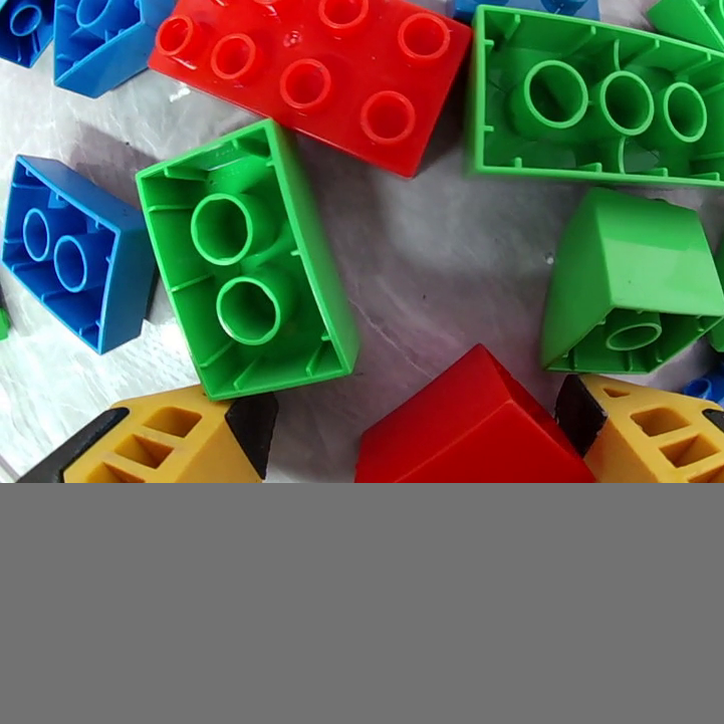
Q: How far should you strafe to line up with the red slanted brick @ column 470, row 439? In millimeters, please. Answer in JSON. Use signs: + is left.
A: {"left_mm": -8}
